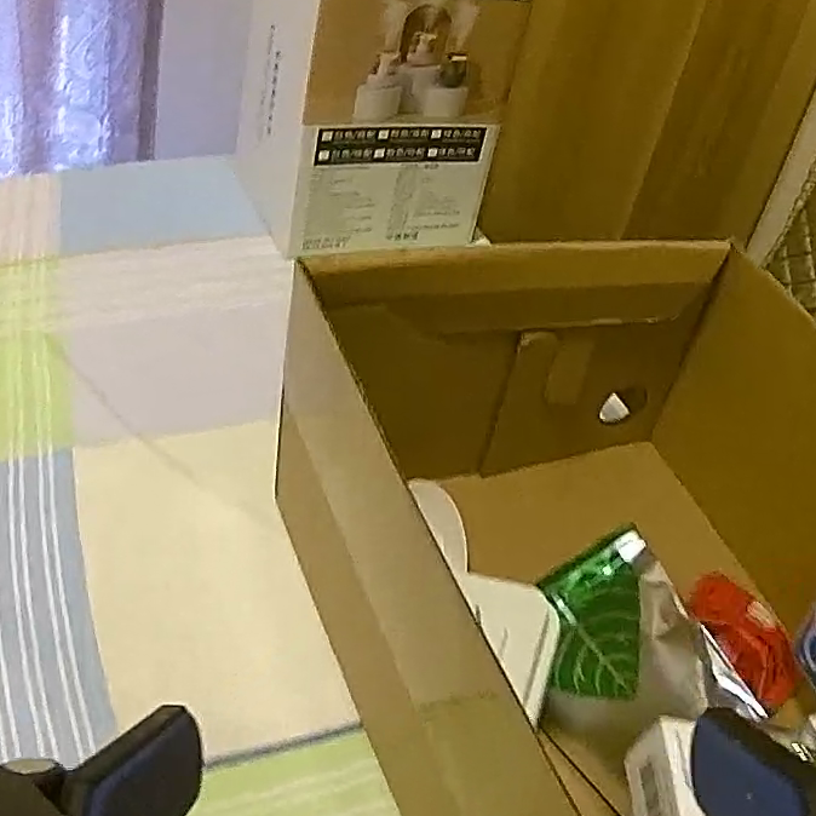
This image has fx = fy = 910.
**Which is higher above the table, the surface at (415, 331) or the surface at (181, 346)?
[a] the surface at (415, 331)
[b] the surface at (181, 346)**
[a]

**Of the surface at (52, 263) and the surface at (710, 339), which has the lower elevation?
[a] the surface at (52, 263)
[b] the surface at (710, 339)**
[a]

